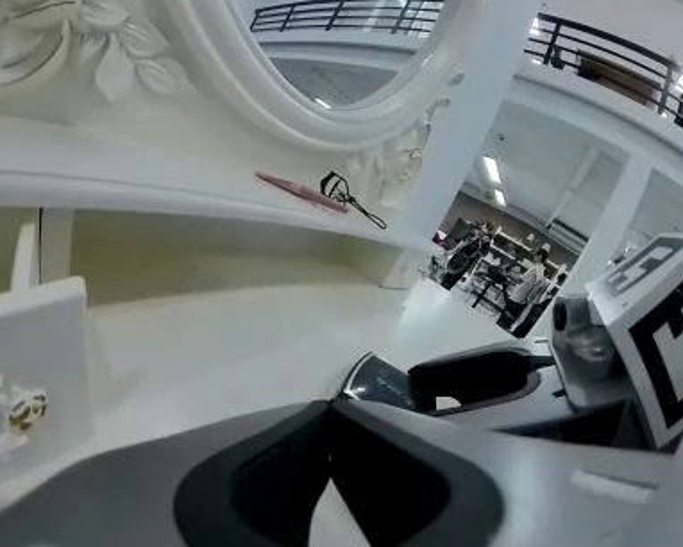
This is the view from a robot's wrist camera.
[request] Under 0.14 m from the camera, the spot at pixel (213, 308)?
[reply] no
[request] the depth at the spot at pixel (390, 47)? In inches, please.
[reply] That's 114.8 in.
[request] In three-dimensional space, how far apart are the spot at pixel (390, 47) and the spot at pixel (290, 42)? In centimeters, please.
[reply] Roughly 200.9 cm.
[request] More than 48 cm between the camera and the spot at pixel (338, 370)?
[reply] no
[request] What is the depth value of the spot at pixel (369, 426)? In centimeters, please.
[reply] 8.2 cm or so.
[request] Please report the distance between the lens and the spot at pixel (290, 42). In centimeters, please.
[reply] I'd say 374.2 cm.
